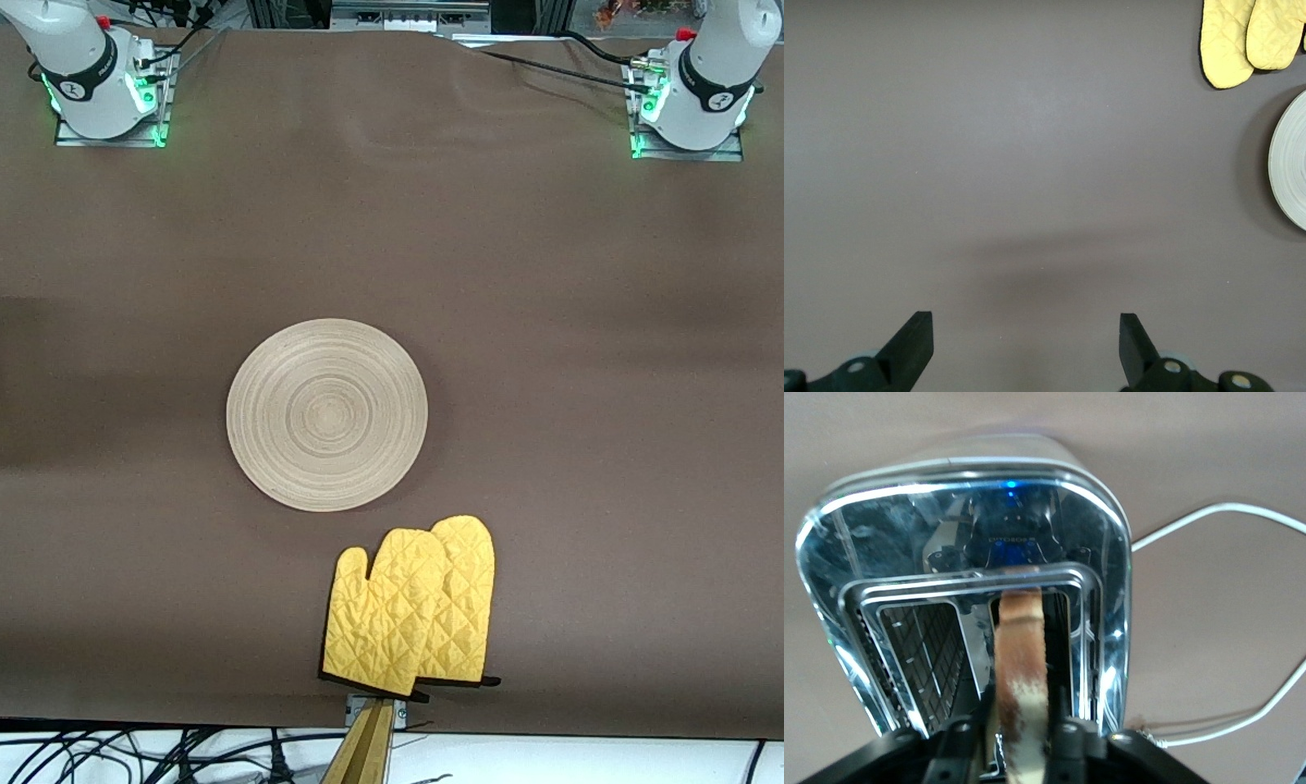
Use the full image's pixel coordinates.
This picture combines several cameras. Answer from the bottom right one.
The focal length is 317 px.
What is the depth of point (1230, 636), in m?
0.402
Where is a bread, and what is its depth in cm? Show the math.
Pixel: (1021, 669)
Endpoints: (995, 687), (1048, 685)
Apparent span = √((1048 − 995)² + (687 − 685)²) = 53 px
Real span ≈ 2.1 cm
Distance = focal length × real span ÷ apparent span = 317 × 2.1 ÷ 53 = 12.6 cm
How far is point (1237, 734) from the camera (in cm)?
50.5
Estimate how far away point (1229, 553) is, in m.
0.343
